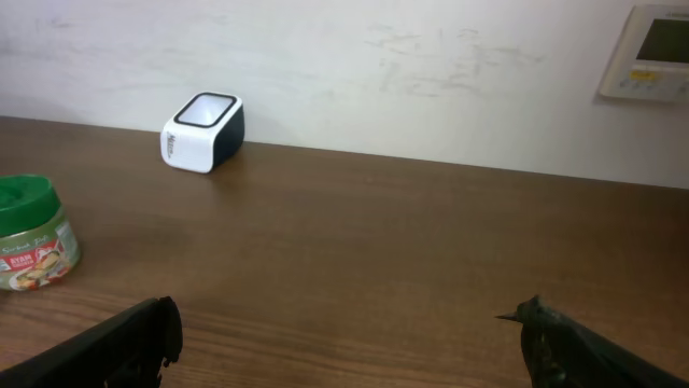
What's the lateral misalignment of the green-lidded jar at [39, 247] relative to the jaws? Report lengths in millimetres. Answer in JSON. Positive means right. -> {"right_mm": -259}
